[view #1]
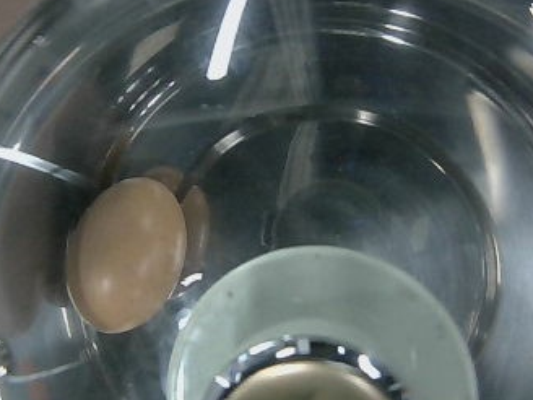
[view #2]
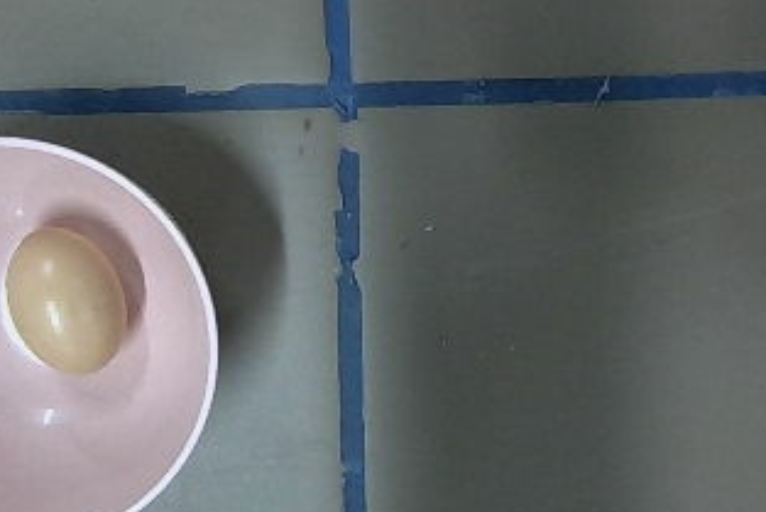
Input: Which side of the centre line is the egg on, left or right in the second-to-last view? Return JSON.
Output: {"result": "left"}
